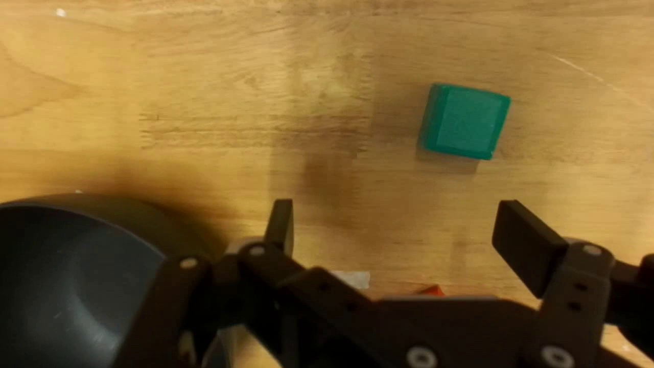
Measure the width of the green block located at (x=467, y=121) from the image. (Unit: cm) Digits only. -> 4.0
Can you tell how far the worktop located at (x=219, y=117) is from the camera in cm? Digits only. -> 22.7
How do the black bowl located at (x=76, y=276) and the green block located at (x=467, y=121) compare, which is closer to the camera? -> green block
